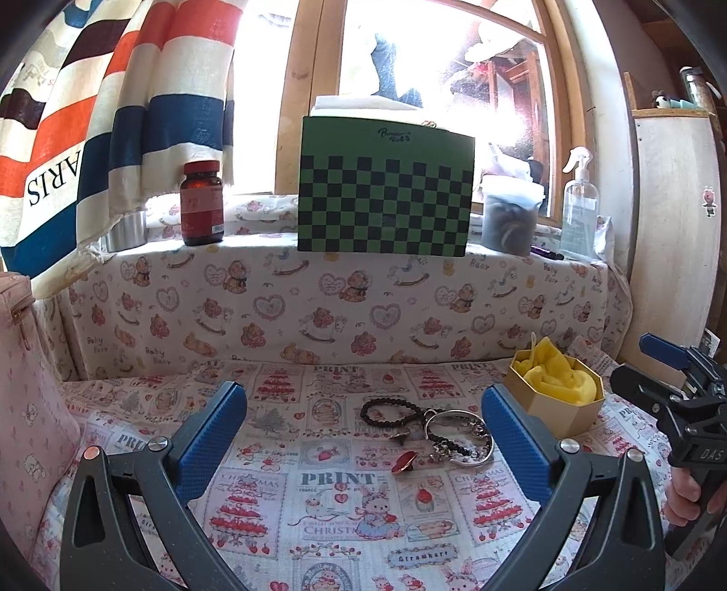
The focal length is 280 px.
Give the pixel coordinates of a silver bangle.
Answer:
(460, 437)

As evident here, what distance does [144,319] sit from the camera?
0.277 metres

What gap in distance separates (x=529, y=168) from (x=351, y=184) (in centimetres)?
46.5

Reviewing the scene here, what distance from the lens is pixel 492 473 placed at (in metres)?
0.176

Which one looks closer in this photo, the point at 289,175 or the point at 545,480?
the point at 545,480

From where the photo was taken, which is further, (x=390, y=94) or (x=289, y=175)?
(x=390, y=94)

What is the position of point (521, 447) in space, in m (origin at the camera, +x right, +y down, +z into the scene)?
(0.050, 0.045, 0.069)

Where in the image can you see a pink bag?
(27, 373)

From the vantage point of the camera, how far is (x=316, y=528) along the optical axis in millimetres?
129

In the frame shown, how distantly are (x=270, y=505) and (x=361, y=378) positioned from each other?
18.5cm

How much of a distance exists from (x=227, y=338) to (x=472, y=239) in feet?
1.201

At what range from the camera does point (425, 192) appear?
24.8 cm

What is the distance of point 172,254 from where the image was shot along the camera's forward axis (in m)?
0.261

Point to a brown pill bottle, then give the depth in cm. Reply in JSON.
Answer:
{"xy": [201, 203], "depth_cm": 26.6}

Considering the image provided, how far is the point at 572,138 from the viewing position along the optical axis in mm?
405

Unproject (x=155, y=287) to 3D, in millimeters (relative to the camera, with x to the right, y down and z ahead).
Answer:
(-247, -20, 267)

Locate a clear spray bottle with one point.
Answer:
(580,205)

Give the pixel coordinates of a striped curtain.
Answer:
[114, 114]

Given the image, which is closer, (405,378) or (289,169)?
(405,378)

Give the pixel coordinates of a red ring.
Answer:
(405, 462)

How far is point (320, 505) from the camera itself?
0.484 ft

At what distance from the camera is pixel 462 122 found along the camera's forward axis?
0.823 metres

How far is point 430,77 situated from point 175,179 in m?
0.909
